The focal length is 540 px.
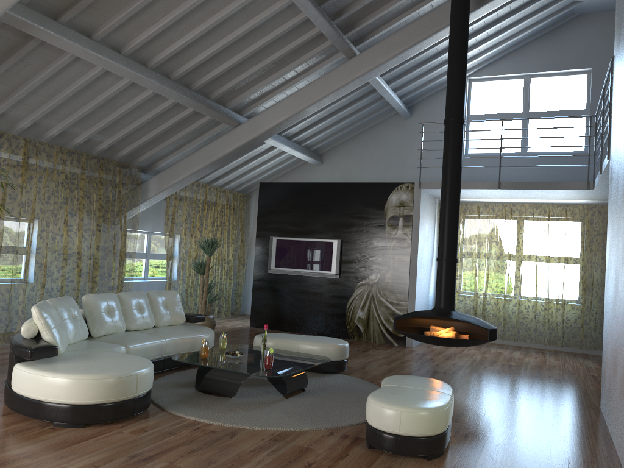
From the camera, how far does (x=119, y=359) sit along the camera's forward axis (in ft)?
14.3

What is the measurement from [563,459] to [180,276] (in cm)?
1205

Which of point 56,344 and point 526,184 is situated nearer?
point 56,344

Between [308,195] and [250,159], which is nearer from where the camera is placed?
[308,195]

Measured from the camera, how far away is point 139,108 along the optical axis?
7247mm

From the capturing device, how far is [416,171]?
10319mm

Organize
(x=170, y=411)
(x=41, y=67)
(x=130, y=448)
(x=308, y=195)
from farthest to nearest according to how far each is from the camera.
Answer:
(x=308, y=195)
(x=41, y=67)
(x=170, y=411)
(x=130, y=448)

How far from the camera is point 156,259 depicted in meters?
10.6

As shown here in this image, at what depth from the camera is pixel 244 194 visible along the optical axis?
18710 millimetres

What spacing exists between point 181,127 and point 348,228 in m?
3.12

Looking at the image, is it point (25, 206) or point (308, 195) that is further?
point (25, 206)

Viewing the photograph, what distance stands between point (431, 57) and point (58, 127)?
5.80 metres

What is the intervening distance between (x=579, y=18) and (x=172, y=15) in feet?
23.7

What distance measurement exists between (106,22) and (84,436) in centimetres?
405

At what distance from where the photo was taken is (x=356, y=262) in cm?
893

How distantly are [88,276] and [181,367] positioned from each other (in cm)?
704

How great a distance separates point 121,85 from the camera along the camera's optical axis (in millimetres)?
6539

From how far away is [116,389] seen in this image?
12.8ft

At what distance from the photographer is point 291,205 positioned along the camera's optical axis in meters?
9.48

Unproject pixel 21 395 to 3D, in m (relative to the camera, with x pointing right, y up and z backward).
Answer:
(-2.12, -1.18, -3.94)

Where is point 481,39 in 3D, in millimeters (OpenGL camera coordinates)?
(2807, 3231, -8969)

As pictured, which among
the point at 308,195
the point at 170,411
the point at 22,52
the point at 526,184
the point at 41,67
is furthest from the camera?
the point at 308,195

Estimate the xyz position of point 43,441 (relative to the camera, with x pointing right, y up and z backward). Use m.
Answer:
(-1.74, -1.35, -3.50)
